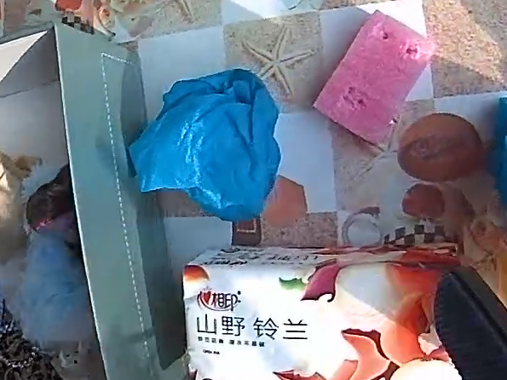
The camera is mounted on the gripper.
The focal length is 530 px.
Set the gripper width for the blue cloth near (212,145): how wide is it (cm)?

7.4 cm

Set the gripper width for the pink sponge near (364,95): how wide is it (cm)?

4.3 cm

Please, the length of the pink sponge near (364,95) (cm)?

I'd put the pink sponge near (364,95) at 6.9 cm.

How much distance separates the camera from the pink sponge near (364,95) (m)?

Roughly 0.293 m.

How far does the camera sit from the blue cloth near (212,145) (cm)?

It's about 29.1 cm away.

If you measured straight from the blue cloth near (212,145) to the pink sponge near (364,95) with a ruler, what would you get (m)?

Around 0.091 m, point to point.

